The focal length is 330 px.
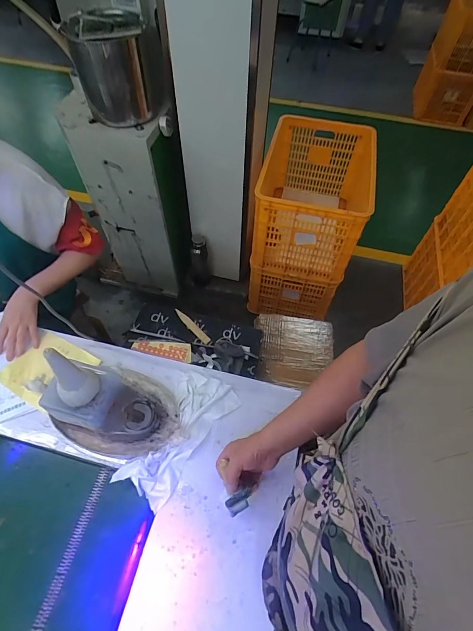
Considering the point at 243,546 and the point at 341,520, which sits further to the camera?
the point at 243,546

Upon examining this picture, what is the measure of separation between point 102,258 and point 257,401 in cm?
159.6

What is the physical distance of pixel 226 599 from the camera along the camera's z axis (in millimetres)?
568

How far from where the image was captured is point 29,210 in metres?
0.80

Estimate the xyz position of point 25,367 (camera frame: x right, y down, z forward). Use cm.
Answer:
(-49.9, 12.2, 78.6)

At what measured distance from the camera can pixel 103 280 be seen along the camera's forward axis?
2058mm

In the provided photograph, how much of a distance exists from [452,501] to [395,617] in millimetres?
97

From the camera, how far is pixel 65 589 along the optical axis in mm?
607

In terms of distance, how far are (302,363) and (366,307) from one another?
55.66 inches

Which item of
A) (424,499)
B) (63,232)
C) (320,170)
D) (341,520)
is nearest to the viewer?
(424,499)

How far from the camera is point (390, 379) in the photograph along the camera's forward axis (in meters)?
0.30

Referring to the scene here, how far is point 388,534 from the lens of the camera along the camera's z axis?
0.764 ft

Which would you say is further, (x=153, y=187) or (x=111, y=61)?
(x=153, y=187)

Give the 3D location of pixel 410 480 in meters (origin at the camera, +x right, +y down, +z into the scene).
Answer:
(0.116, 0.109, 0.220)

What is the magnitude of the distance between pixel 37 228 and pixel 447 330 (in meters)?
0.91

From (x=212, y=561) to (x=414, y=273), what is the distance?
1834 mm

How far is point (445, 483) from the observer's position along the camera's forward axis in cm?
19.8

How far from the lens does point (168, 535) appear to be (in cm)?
61.0

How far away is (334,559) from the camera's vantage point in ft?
0.91

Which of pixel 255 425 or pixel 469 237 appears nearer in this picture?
pixel 255 425

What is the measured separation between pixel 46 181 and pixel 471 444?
2.954 feet

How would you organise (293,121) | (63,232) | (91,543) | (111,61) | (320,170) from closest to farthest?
(91,543), (63,232), (111,61), (293,121), (320,170)

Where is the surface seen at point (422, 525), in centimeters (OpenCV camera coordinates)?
(11.4, 12.9, 20.5)
